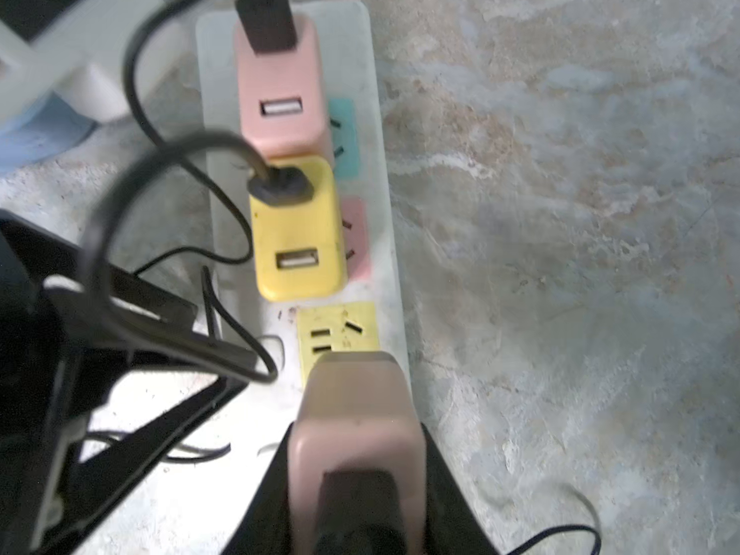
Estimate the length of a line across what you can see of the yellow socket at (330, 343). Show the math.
Real span ≈ 3.4 cm
Opposite edges: (298, 348), (378, 338)
Span in the image = √((378 − 298)² + (348 − 338)²) = 81 px
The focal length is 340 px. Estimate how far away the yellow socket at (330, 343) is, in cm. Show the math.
Depth = focal length × real span ÷ span in the image = 340 × 3.4 ÷ 81 = 14.3 cm
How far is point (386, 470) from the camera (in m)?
0.063
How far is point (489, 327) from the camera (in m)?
0.178
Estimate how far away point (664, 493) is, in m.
0.176
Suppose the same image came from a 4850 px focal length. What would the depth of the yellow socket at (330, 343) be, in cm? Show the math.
Depth = focal length × real span ÷ span in the image = 4850 × 3.4 ÷ 81 = 203.6 cm
